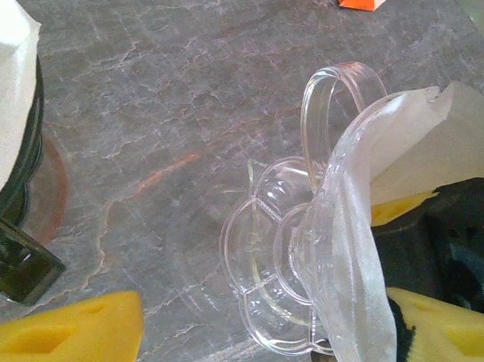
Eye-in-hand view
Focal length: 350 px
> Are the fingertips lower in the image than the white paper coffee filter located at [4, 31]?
yes
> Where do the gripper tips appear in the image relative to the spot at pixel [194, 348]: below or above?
above
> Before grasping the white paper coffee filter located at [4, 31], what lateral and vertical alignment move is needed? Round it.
6 centimetres to the left, 7 centimetres up
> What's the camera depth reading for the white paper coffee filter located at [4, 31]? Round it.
8 centimetres
